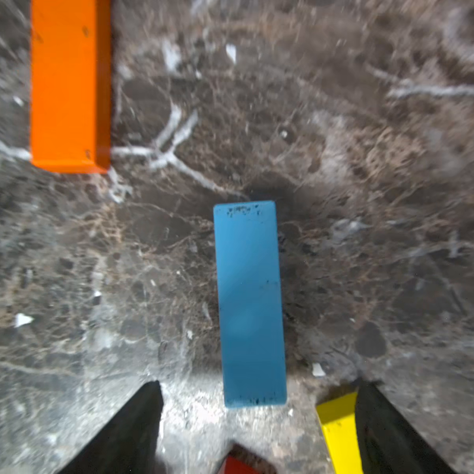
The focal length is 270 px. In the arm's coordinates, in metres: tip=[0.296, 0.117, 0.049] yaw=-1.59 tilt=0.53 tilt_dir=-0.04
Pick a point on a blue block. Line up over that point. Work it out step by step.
Blue block: at (244, 221)
Where the gripper would land: (255, 368)
Offset right in the image ≈ -0.005 m
Offset up in the image ≈ 0.061 m
Image right, in the arm's axes = (cos(yaw), sin(yaw)) = (cos(-1.59), sin(-1.59)) = (-0.019, -1.000)
Image up, in the arm's axes = (-sin(yaw), cos(yaw)) = (1.000, -0.019)
Move = offset right * image right + offset up * image up = -0.005 * (-0.019, -1.000) + 0.061 * (1.000, -0.019) = (0.061, 0.004) m
New position = tip + move = (0.296, 0.117) + (0.061, 0.004) = (0.357, 0.121) m
Distance to move = sqrt(0.061^2 + 0.004^2) = 0.061 m
Already lined up (within 0.02 m)? 0.061 >= 0.02, so no
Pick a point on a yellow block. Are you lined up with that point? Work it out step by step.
Yellow block: at (333, 412)
Where the gripper would land: (255, 368)
Offset right in the image ≈ 0.037 m
Offset up in the image ≈ -0.022 m
Image right, in the arm's axes = (cos(yaw), sin(yaw)) = (cos(-1.59), sin(-1.59)) = (-0.019, -1.000)
Image up, in the arm's axes = (-sin(yaw), cos(yaw)) = (1.000, -0.019)
Move = offset right * image right + offset up * image up = 0.037 * (-0.019, -1.000) + (-0.022) * (1.000, -0.019) = (-0.023, -0.037) m
New position = tip + move = (0.296, 0.117) + (-0.023, -0.037) = (0.273, 0.080) m
Distance to move = sqrt((-0.023)^2 + (-0.037)^2) = 0.044 m
Lined up (within 0.02 m)? 0.044 >= 0.02, so no
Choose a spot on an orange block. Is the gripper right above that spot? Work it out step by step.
Orange block: at (70, 23)
Where the gripper would land: (255, 368)
Offset right in the image ≈ -0.084 m
Offset up in the image ≈ 0.144 m
Image right, in the arm's axes = (cos(yaw), sin(yaw)) = (cos(-1.59), sin(-1.59)) = (-0.019, -1.000)
Image up, in the arm's axes = (-sin(yaw), cos(yaw)) = (1.000, -0.019)
Move = offset right * image right + offset up * image up = -0.084 * (-0.019, -1.000) + 0.144 * (1.000, -0.019) = (0.146, 0.081) m
New position = tip + move = (0.296, 0.117) + (0.146, 0.081) = (0.442, 0.198) m
Distance to move = sqrt(0.146^2 + 0.081^2) = 0.167 m
Lined up (within 0.02 m)? 0.167 >= 0.02, so no
